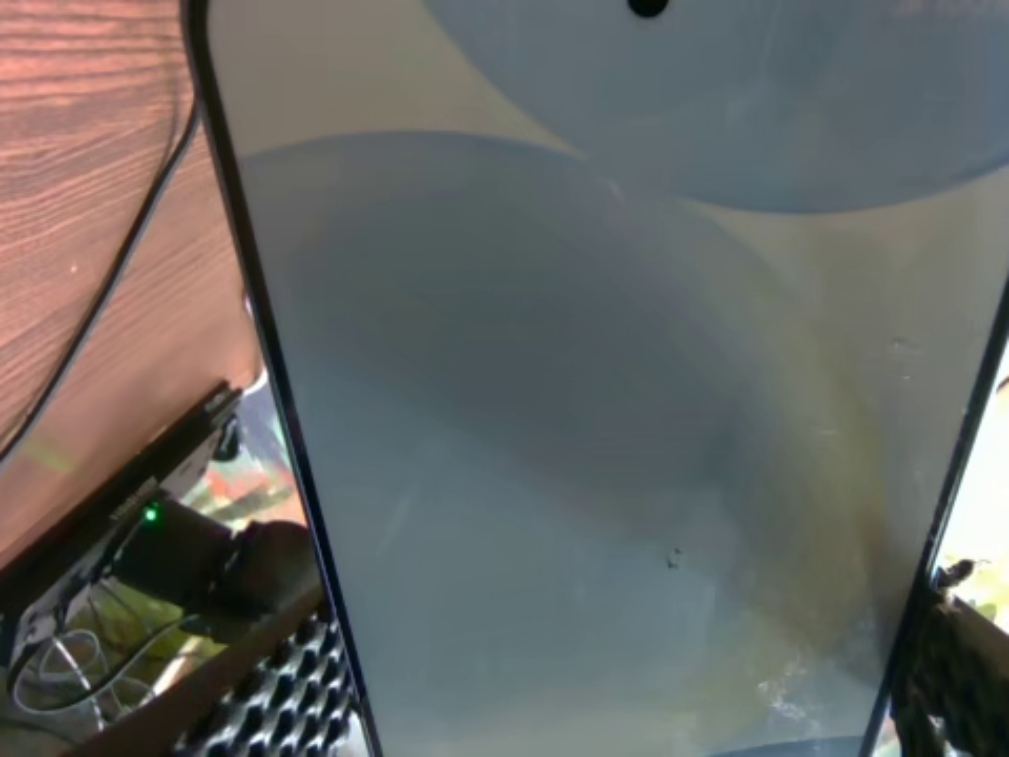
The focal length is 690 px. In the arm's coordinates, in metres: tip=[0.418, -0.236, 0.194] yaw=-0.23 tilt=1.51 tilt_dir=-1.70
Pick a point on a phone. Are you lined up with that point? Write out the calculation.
Phone: pixel (640, 228)
Going straight down, the gripper lands at: (589, 621)
Error right in the image ≈ 0.050 m
Error up in the image ≈ 0.014 m
Image right, in the arm's axes = (cos(yaw), sin(yaw)) = (cos(-0.23), sin(-0.23)) = (0.974, -0.228)
Image up, in the arm's axes = (-sin(yaw), cos(yaw)) = (0.228, 0.974)
Move = error right · image right + error up · image up = 0.050 · (0.974, -0.228) + 0.014 · (0.228, 0.974) = (0.052, 0.002) m
Target = tip + move = (0.418, -0.236) + (0.052, 0.002) = (0.470, -0.234) m
Length of the move = √(0.052² + 0.002²) = 0.052 m
Lined up (within 0.02 m)? 0.052 ≥ 0.02, so no
